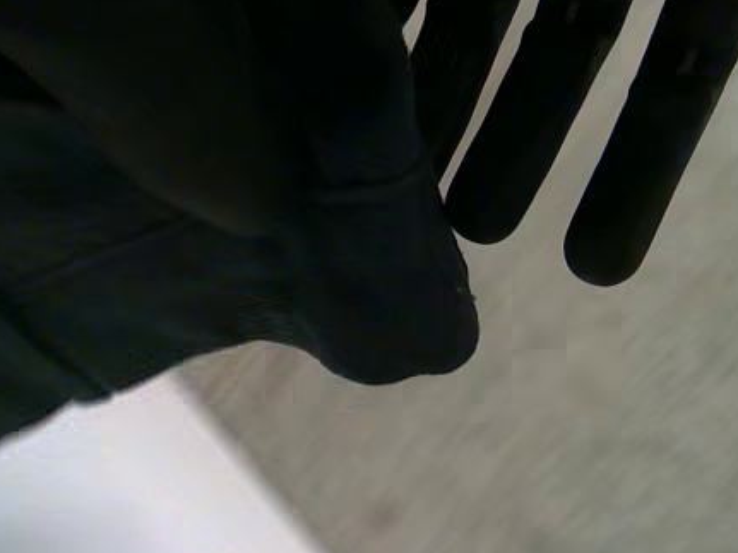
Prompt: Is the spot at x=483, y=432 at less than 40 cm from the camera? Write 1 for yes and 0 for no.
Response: 0

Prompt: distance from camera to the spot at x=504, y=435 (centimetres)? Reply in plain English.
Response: Looking through the camera, the spot at x=504, y=435 is about 59.6 cm away.

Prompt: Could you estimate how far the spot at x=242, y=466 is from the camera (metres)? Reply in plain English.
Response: The spot at x=242, y=466 is at a depth of 0.679 m.

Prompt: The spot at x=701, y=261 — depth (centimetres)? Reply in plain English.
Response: The z-distance from the camera to the spot at x=701, y=261 is 54.7 cm.

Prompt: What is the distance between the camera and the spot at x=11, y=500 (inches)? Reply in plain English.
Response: The spot at x=11, y=500 lies at roughly 17.6 in from the camera.

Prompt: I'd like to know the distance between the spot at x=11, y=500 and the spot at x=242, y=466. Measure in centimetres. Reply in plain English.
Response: The straight-line distance between the spot at x=11, y=500 and the spot at x=242, y=466 is 26.0 cm.

